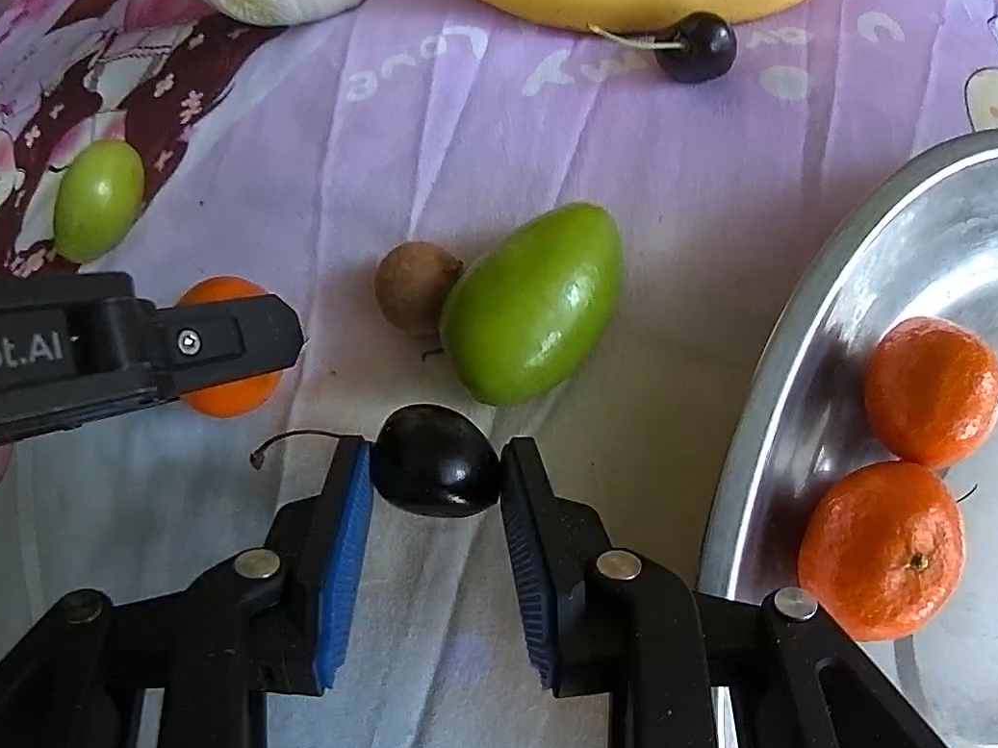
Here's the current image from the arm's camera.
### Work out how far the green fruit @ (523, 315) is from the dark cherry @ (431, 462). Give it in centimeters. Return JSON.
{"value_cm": 3.8}

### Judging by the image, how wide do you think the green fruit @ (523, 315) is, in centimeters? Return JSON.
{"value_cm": 3.3}

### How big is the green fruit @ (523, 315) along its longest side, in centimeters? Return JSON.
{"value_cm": 5.0}

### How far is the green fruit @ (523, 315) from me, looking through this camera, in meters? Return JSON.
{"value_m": 0.128}

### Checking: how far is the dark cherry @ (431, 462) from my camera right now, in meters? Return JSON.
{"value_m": 0.113}

